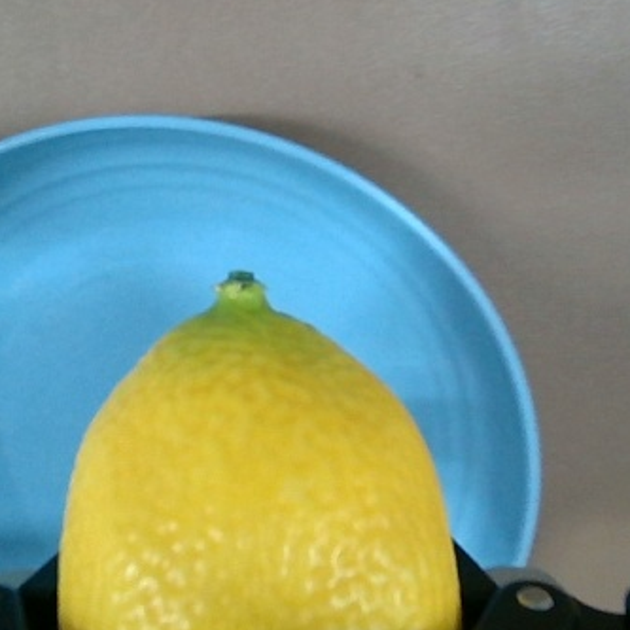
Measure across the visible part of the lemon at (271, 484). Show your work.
Actual size ≈ 5.5 cm
Edge pixels: (70, 484), (437, 484)
Apparent size = 437 - 70 = 367 px
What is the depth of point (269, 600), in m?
0.09
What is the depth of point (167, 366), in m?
0.11
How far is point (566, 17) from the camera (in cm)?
19.1
